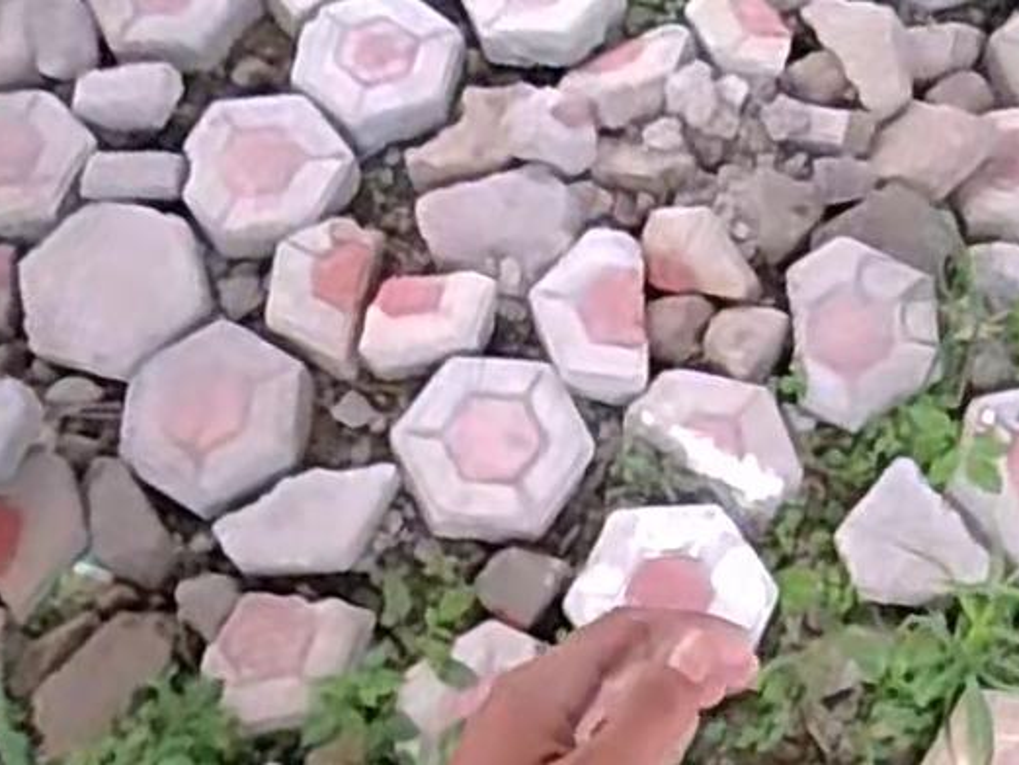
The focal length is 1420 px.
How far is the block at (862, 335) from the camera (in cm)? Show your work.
Endpoints: (848, 237), (848, 431)
Actual span ≈ 22.2 cm
Apparent span = 431 - 237 = 194 px
Depth = focal length × actual span / apparent span = 1420 × 22.2 / 194 = 162.5 cm
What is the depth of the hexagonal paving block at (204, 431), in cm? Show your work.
Endpoints: (141, 366), (296, 464)
Actual span ≈ 20.4 cm
Apparent span = √((296 - 141)² + (464 - 366)²) = 183 px
Depth = focal length × actual span / apparent span = 1420 × 20.4 / 183 = 158.3 cm
